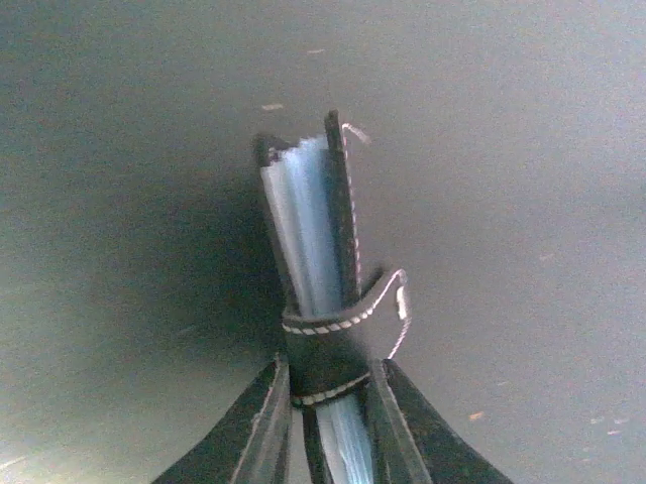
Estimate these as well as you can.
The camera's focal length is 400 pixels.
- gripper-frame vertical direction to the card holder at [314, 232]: up
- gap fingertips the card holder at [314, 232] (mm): 37
